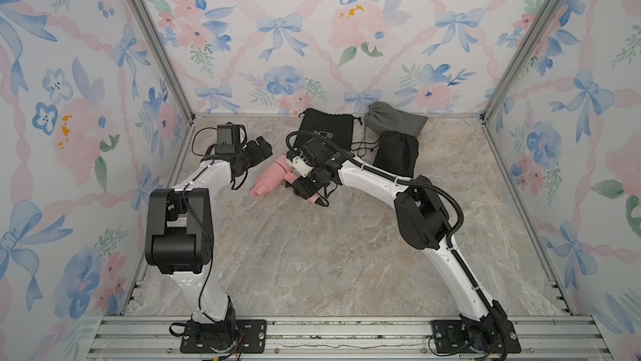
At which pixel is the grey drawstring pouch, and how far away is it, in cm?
(380, 117), 112.7 cm
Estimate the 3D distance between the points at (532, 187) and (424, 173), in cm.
34.0
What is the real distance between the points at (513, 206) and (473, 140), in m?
0.27
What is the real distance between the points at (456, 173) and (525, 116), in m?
0.30
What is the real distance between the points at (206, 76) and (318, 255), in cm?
72.9
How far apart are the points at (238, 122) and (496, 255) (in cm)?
97.1
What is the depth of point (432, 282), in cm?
84.2
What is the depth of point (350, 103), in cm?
122.3
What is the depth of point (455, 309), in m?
0.80
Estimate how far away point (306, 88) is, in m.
1.17
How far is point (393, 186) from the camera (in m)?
0.64
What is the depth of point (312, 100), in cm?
121.0
